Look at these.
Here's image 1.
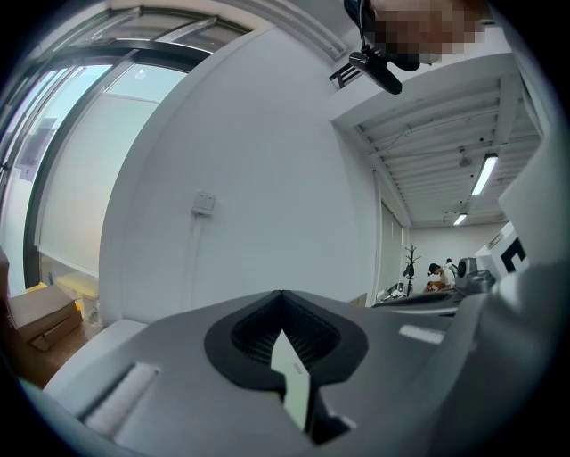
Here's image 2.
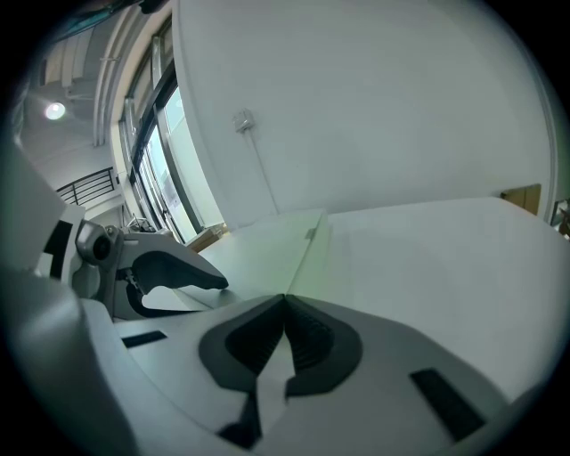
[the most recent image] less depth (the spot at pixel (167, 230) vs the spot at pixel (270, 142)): the spot at pixel (270, 142)
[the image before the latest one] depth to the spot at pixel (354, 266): 114.0 centimeters
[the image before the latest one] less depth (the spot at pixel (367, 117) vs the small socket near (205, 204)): the small socket near (205, 204)
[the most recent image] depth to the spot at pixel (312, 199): 54.4 centimeters
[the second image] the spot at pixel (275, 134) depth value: 47.9 centimeters
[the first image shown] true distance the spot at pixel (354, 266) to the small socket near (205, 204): 126.3 centimeters
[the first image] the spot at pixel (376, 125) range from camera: 128.8 centimeters
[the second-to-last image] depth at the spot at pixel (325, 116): 110.3 centimeters
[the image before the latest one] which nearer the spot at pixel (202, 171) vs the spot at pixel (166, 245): the spot at pixel (166, 245)
